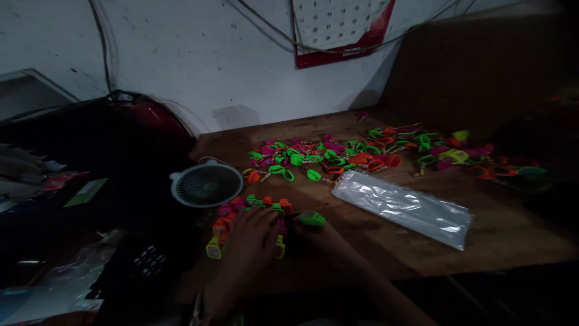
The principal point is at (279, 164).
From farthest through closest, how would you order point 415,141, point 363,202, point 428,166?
point 415,141, point 428,166, point 363,202

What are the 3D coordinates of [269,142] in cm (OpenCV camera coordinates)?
(-4.9, -13.7, 67.5)

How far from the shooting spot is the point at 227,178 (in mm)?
443

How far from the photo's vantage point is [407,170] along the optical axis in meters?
0.47

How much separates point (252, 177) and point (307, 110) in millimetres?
639

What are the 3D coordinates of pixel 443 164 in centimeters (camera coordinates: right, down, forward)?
(51.6, 0.3, 45.0)

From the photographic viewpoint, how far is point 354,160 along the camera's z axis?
49.8cm

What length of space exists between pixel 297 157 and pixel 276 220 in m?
0.32

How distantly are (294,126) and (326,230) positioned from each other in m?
0.69

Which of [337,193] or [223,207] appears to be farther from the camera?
[337,193]

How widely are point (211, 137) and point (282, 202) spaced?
2.448 feet

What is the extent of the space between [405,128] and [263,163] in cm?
62.4

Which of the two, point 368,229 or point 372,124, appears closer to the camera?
point 368,229

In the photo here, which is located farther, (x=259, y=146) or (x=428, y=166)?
(x=259, y=146)

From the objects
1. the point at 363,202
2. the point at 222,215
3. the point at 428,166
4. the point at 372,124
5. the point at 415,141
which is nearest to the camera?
the point at 222,215

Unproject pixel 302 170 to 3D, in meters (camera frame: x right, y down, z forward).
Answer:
(0.086, 0.032, 0.533)

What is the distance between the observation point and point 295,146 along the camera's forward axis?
583 mm

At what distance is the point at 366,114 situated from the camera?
0.78 metres

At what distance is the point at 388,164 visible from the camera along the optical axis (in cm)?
48.4

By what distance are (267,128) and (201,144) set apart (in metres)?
0.39

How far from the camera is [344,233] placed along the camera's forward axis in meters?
0.36

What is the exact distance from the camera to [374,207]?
0.38 meters

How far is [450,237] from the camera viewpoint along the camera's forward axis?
0.31m
